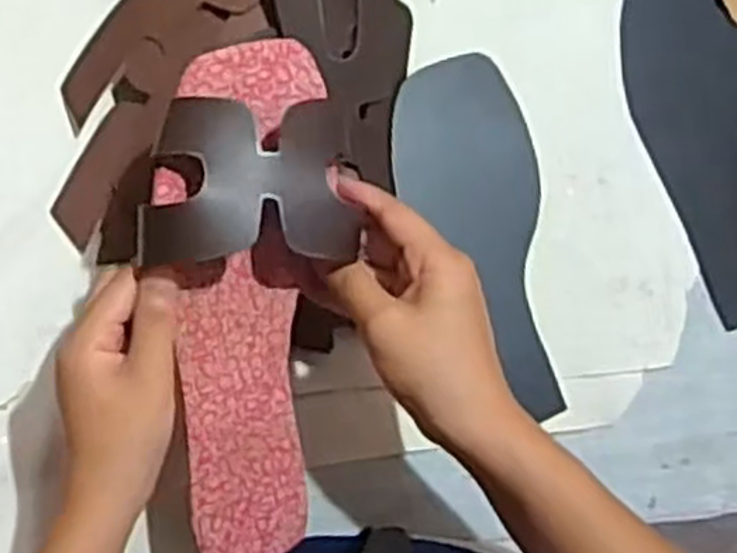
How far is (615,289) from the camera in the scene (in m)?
0.584

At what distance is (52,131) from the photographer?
54.3 centimetres

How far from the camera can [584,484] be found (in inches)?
17.05

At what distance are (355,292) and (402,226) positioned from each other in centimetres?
3.7

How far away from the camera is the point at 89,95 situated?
541 mm

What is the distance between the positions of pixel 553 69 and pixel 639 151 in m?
0.068

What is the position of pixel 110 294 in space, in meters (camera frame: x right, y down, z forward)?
(-0.114, 0.008, 0.435)

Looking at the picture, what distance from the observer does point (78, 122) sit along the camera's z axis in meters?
0.543

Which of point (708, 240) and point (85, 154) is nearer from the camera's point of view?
point (85, 154)

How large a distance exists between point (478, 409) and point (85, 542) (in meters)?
0.176

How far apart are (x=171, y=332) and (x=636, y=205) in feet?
0.946

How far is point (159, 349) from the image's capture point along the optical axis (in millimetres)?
431

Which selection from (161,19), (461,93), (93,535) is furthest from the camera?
(461,93)

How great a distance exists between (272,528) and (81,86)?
0.260m

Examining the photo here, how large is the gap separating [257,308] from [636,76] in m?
0.278

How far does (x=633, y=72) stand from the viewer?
600 mm

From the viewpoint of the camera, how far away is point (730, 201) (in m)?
0.607

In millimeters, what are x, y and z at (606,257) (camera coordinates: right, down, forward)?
(132, -11, 583)

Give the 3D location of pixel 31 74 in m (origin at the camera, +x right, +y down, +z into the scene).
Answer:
(-0.190, -0.114, 0.549)

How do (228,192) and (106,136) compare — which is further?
(106,136)

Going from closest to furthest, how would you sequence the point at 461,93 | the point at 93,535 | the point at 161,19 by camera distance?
the point at 93,535 < the point at 161,19 < the point at 461,93

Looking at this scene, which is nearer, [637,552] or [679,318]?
[637,552]

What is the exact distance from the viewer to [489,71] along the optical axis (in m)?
0.585
